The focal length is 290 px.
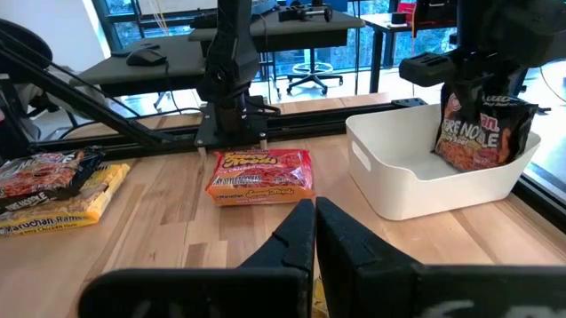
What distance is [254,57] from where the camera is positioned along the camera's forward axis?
18.09 inches

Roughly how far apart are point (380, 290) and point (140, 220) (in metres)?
0.384

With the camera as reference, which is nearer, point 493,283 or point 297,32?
point 493,283

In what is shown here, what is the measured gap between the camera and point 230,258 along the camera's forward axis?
30.8 centimetres

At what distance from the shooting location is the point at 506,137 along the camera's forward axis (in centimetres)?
31.7

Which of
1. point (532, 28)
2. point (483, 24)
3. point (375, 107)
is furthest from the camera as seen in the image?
point (375, 107)

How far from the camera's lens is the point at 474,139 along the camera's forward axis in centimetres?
35.6

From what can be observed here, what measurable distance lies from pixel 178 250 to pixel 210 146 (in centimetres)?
20.2

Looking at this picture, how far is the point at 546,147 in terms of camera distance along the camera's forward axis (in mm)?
1939

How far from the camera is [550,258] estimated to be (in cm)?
27.5

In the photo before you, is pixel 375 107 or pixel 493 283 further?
pixel 375 107

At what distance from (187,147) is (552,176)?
1.759 ft

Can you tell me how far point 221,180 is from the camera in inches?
14.39

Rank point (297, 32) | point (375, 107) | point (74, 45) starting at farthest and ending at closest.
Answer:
point (74, 45) → point (297, 32) → point (375, 107)

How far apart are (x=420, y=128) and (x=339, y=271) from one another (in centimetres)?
40.4

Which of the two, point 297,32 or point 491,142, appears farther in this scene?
point 297,32

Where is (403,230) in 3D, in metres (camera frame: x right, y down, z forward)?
(0.137, 0.081, 0.322)

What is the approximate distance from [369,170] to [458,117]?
150 millimetres

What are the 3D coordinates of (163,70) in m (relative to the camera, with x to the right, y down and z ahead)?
(-0.317, -0.234, 0.763)

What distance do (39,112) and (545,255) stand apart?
1900 millimetres

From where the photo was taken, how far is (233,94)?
0.458 m

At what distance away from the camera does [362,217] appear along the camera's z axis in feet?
1.130

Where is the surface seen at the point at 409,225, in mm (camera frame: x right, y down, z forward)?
(146, 76, 327)
